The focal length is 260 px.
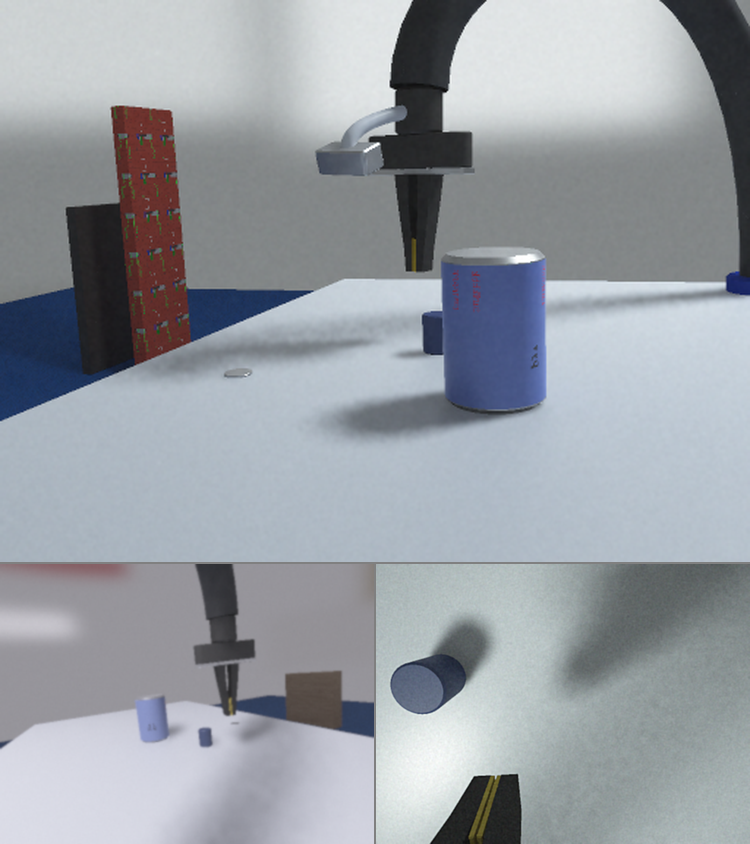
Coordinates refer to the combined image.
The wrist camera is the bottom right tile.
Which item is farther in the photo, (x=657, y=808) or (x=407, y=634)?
(x=657, y=808)

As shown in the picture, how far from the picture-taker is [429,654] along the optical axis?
16.3 centimetres

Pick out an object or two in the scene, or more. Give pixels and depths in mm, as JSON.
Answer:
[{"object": "cylinder", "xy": [427, 683], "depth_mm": 132}]

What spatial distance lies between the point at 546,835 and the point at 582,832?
3.1cm

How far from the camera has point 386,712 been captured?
0.172m

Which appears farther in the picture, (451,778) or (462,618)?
(451,778)

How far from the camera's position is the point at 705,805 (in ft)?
0.693

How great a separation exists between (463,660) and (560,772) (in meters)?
0.105

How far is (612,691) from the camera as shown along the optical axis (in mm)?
177

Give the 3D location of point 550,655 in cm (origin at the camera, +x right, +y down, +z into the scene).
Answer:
(-0.8, -3.2, 16.7)

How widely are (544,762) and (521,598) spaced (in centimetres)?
11.3

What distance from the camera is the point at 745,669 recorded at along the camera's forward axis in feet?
0.584

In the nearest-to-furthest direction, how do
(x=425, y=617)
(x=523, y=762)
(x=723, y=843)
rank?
(x=425, y=617) → (x=523, y=762) → (x=723, y=843)

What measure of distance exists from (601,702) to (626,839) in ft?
0.407

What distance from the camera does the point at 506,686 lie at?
172 mm

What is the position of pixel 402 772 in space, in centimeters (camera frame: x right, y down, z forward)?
(-11.6, 5.0, 18.6)

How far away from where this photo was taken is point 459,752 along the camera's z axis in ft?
0.605

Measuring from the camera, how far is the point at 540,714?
179 millimetres
